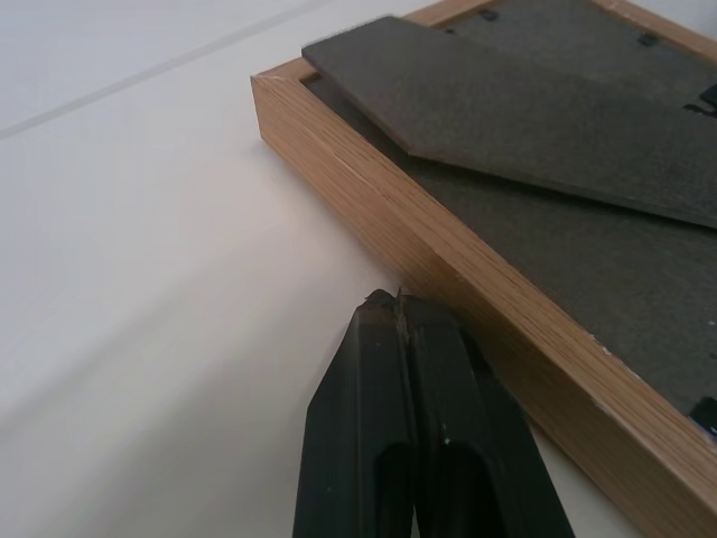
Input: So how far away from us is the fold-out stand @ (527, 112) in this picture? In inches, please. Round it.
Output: 4 in.
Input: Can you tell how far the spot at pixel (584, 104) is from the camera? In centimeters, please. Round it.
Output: 11 cm.
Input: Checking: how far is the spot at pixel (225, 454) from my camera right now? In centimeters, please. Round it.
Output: 9 cm.
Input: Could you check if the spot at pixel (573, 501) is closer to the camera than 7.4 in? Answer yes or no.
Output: Yes.
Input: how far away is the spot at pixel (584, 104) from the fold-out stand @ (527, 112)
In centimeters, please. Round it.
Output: 2 cm.
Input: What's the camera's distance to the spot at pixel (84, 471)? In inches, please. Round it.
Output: 3 in.
